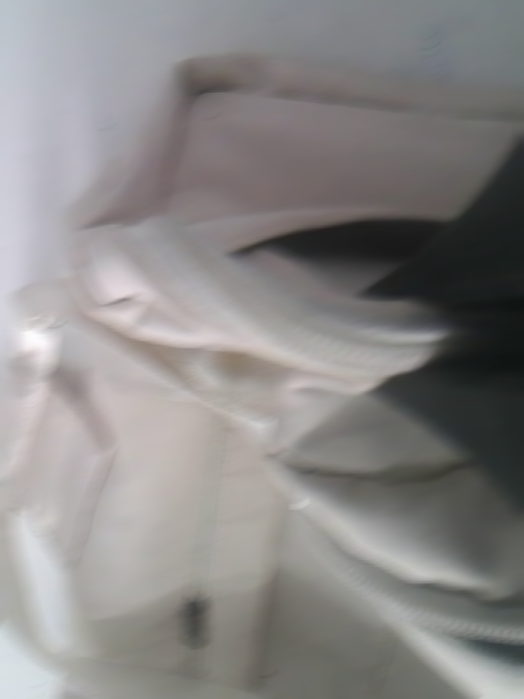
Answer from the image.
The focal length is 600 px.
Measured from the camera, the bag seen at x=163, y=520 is 30 cm away.
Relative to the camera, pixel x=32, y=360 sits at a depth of 32 cm.
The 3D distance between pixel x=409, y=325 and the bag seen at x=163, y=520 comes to 24 cm.
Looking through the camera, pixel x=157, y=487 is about 30 cm away.
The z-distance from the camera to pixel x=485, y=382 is 8 cm.
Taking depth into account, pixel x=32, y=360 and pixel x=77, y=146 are 11 cm apart.
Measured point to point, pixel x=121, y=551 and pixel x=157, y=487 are 4 cm apart.
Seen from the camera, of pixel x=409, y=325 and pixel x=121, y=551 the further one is pixel x=121, y=551.
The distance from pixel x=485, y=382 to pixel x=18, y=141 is 27 cm.
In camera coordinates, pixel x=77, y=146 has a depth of 28 cm.
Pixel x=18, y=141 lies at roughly 29 cm from the camera.
